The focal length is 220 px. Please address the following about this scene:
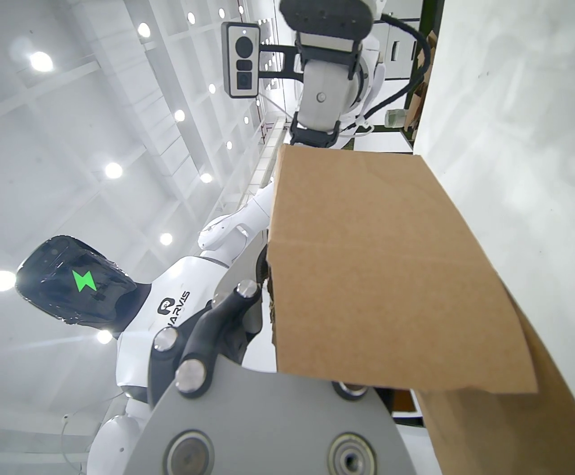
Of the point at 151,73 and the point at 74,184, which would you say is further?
the point at 151,73

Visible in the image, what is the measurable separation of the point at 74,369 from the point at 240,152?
572.0 cm

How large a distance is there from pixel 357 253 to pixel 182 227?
5163 mm

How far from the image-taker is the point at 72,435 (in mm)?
2554

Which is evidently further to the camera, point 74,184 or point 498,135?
point 74,184

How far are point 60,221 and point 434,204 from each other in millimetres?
4436

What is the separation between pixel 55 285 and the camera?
38.6 cm

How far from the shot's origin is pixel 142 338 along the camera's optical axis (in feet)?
1.18

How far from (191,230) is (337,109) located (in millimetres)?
5187

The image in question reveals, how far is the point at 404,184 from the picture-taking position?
0.316ft

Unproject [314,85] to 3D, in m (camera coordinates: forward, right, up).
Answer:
(0.181, 0.027, 0.121)

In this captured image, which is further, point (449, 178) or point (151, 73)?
point (151, 73)

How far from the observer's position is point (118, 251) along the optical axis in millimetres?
3706

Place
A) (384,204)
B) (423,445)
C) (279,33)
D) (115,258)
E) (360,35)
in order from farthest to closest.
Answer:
1. (279,33)
2. (115,258)
3. (423,445)
4. (360,35)
5. (384,204)

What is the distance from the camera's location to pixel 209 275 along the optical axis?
43.8 centimetres

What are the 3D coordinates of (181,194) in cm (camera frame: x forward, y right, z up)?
(449.5, -216.1, 65.9)

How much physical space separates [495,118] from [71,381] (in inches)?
192.81

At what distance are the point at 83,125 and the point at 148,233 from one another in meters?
2.06

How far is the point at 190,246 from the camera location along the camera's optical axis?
16.023 ft

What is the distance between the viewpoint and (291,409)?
51mm

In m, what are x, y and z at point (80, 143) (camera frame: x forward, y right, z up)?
(3.158, -3.199, 1.287)

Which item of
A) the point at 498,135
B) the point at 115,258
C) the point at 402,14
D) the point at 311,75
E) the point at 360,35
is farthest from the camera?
the point at 115,258

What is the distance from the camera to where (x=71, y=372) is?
9.147ft
